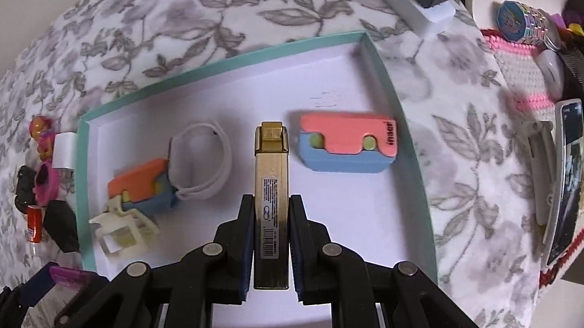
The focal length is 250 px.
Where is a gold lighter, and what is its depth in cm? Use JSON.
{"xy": [271, 140], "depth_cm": 12.3}
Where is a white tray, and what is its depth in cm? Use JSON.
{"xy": [379, 215], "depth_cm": 16.8}
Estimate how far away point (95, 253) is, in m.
0.19
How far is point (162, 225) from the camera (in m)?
0.20
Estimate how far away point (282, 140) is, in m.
0.12
